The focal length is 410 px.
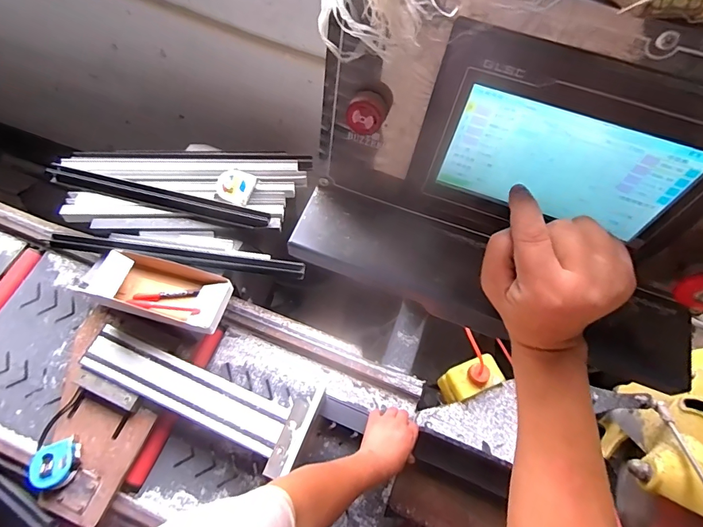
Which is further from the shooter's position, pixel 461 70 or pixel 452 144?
pixel 452 144

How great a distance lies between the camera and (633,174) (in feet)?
0.921

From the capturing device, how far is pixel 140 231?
770 millimetres

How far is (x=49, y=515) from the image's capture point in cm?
65.5

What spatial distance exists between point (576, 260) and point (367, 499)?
0.618 m

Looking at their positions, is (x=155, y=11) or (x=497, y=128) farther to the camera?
(x=155, y=11)

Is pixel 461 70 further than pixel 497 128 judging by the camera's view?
No

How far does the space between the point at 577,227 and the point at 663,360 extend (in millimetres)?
188

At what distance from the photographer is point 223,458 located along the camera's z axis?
728mm

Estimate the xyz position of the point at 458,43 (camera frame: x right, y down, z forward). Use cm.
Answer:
(6.4, -13.2, 25.0)

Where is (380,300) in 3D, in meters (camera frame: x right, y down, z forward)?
(0.090, 0.118, 1.308)

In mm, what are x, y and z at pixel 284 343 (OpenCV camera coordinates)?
(-133, 159, 810)

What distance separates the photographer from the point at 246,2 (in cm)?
87.5

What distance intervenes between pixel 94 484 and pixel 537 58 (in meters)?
0.831

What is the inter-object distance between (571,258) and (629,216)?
0.278 ft

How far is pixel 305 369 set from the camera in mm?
800

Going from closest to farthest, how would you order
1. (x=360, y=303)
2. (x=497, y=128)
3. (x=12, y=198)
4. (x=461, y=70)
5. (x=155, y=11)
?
(x=461, y=70) → (x=497, y=128) → (x=155, y=11) → (x=360, y=303) → (x=12, y=198)

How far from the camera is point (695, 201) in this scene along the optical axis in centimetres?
27.9

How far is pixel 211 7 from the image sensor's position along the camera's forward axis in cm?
85.8

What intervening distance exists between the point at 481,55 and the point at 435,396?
698 millimetres

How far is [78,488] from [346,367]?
48.5 cm

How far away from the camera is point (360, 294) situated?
4.404ft

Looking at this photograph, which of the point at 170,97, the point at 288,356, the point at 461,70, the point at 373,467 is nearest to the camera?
the point at 461,70
